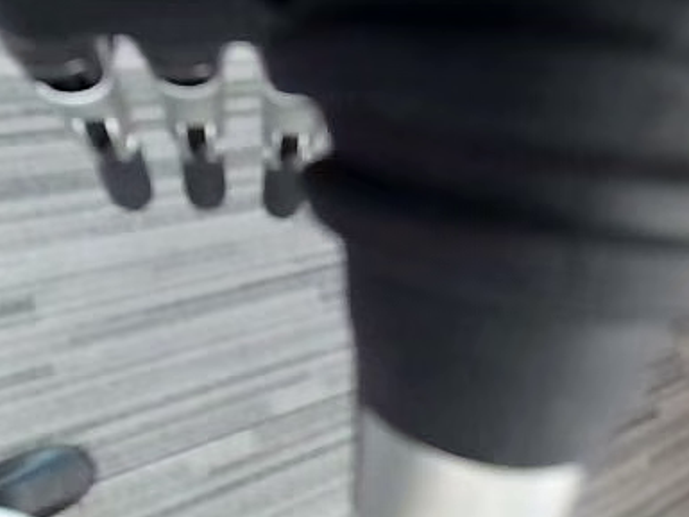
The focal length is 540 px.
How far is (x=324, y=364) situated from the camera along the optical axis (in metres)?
0.665

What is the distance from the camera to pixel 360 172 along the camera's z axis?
0.062 m

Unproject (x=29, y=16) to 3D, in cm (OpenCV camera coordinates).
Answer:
(-4.2, -3.2, 6.9)

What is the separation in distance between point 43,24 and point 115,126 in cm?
7.3

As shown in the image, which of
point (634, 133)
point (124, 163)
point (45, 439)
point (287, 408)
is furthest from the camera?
point (287, 408)

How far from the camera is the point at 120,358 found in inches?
22.00

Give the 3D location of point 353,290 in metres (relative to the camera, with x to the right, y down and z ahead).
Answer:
(0.001, 0.004, 0.070)

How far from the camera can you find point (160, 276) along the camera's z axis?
1.962 ft

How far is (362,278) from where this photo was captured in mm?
66

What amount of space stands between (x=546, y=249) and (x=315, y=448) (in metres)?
0.627

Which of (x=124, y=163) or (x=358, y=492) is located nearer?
(x=358, y=492)

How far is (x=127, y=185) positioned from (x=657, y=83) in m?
0.165

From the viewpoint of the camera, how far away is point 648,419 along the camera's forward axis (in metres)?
0.898

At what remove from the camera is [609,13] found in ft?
0.147

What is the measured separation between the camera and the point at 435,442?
0.065 m

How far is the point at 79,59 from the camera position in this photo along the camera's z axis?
0.310 feet

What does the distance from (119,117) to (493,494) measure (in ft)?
0.410

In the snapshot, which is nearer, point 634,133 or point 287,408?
point 634,133

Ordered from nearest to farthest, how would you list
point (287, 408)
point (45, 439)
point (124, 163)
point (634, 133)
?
1. point (634, 133)
2. point (124, 163)
3. point (45, 439)
4. point (287, 408)

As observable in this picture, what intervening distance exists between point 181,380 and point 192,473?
104mm

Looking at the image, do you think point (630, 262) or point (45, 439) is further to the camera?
point (45, 439)

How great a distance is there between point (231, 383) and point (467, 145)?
1.946ft

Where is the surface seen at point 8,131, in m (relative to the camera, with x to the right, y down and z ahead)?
(-0.370, -0.140, 0.567)
